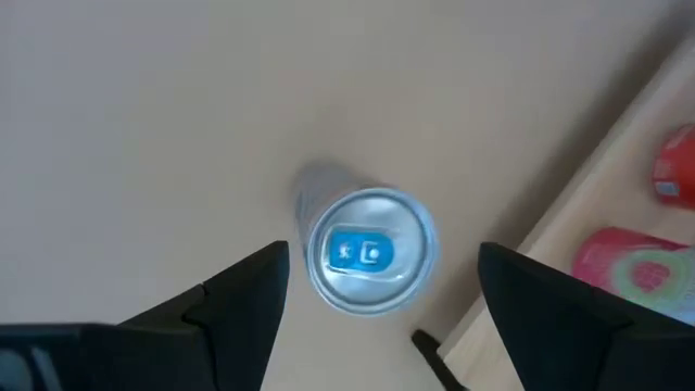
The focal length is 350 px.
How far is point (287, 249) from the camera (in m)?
0.105
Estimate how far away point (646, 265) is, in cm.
21.3
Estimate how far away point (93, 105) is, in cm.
21.9
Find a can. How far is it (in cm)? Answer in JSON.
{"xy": [674, 166], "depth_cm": 24.4}
